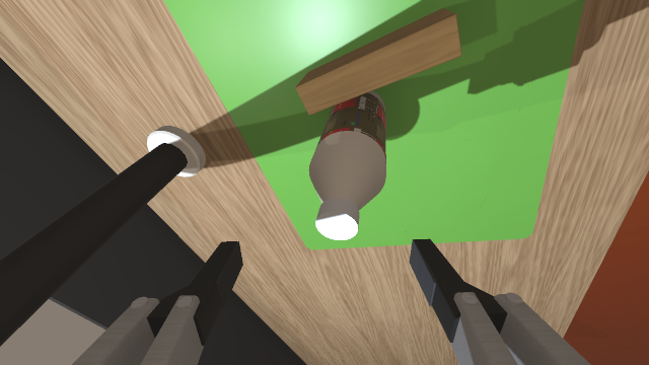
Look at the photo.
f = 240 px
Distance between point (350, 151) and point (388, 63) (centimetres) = 10
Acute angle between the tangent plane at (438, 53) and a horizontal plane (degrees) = 0
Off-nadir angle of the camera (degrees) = 40
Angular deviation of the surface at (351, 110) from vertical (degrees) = 0
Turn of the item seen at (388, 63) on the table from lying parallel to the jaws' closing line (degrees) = 25
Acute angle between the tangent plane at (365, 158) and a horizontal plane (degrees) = 62
